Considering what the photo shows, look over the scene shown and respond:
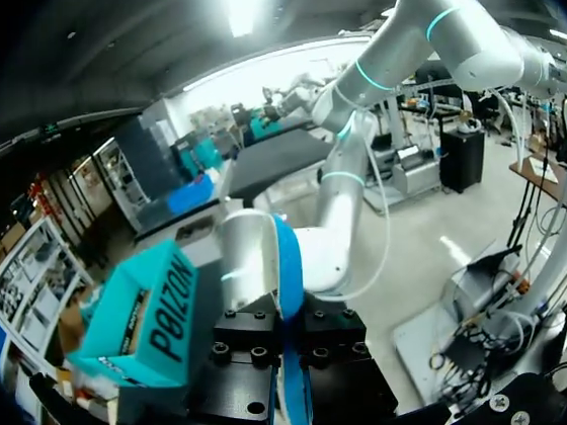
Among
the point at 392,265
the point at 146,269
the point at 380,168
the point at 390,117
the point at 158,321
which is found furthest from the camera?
the point at 380,168

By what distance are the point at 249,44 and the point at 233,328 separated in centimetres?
539.9

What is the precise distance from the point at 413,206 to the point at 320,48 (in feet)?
15.447

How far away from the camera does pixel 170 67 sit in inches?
144.32

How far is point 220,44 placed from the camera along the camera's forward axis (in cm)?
362.3

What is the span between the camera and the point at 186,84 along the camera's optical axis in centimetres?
410.4

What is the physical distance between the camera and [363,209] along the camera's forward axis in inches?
73.94

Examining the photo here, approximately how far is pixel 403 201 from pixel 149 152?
2.251m

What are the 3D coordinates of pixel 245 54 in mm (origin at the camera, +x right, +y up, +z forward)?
(-891, 3630, 3868)

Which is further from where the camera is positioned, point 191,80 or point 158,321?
point 191,80

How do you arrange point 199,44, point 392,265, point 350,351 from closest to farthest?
1. point 350,351
2. point 392,265
3. point 199,44

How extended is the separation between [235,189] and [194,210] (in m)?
0.312

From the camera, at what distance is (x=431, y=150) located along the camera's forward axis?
5.344ft

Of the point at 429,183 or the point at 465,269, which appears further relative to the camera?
the point at 429,183

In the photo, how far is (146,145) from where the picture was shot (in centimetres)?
141.5

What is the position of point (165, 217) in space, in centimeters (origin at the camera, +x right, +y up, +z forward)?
(-83.1, -2.9, 134.7)

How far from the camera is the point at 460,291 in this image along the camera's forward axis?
25.34 inches

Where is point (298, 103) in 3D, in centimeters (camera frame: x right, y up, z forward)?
(8.5, 65.4, 116.8)

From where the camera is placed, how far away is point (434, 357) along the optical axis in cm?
61.4

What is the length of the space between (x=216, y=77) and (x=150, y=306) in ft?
17.979

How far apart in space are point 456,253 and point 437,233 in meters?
0.249

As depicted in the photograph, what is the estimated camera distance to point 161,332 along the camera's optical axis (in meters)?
0.354
